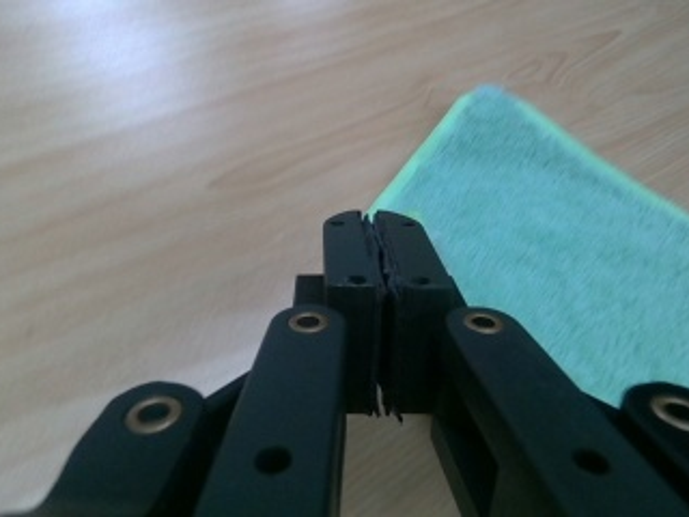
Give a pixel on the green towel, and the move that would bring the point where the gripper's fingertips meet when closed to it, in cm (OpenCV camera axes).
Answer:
[593,268], offset (10.4, 0.2, 10.0)

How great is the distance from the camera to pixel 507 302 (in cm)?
19.3

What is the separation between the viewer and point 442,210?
0.21m

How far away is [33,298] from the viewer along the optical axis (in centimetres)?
15.8

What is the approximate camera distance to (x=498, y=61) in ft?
0.96

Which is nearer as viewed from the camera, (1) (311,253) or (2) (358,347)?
(2) (358,347)

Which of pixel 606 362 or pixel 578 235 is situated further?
pixel 578 235

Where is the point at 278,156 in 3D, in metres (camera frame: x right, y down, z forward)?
(-0.030, -0.047, 0.214)

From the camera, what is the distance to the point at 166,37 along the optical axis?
0.25 metres

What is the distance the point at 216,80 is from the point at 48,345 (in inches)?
5.87

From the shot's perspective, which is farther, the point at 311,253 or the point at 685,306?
the point at 685,306

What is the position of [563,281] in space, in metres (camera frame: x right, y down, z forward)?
(0.095, 0.010, 0.205)

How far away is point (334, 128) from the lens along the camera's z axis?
231 millimetres

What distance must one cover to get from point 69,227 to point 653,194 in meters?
0.28

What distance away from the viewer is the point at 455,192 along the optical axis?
0.22 m

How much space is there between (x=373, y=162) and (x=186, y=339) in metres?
0.12

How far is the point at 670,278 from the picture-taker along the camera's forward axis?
217 millimetres

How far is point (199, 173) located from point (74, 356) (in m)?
0.09
